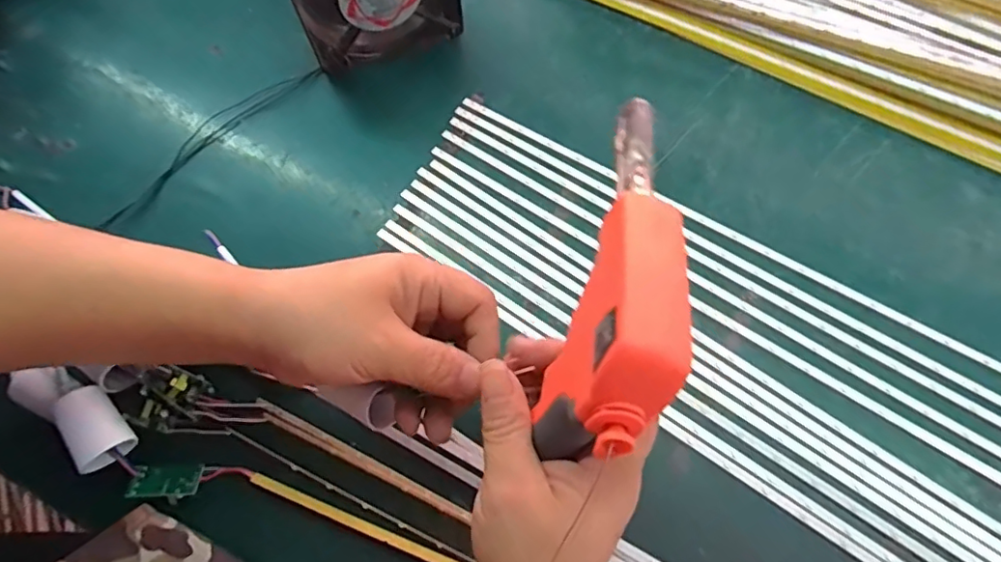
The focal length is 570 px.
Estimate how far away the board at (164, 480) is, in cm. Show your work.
Opposite edges: (129, 482), (200, 482)
Actual size ≈ 4.3 cm
Size in the image = 200 - 129 = 71 px
Depth = focal length × actual size / size in the image = 570 × 4.3 / 71 = 34.5 cm
